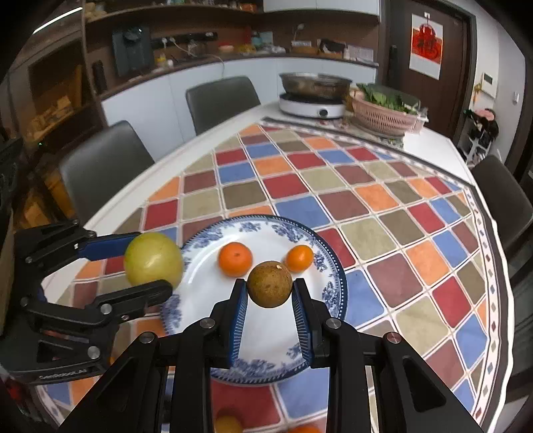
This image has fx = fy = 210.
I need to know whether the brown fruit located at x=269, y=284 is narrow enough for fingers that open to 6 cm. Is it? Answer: Yes.
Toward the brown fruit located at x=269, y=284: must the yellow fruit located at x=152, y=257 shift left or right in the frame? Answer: Right.
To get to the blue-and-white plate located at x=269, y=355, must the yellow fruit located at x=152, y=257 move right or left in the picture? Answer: Right.
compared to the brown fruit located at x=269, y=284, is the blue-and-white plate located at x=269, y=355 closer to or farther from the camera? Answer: Farther.
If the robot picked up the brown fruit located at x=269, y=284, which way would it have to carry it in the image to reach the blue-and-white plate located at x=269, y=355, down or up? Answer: Down.
